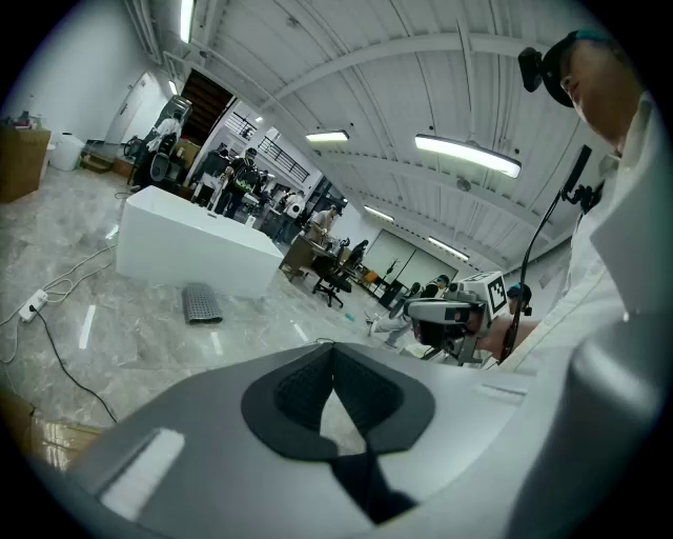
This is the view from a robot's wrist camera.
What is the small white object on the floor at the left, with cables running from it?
It appears to be a power strip.

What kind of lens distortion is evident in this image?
Wide-angle fisheye distortion

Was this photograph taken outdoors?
No, it was taken indoors.

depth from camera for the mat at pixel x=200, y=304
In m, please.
1.01

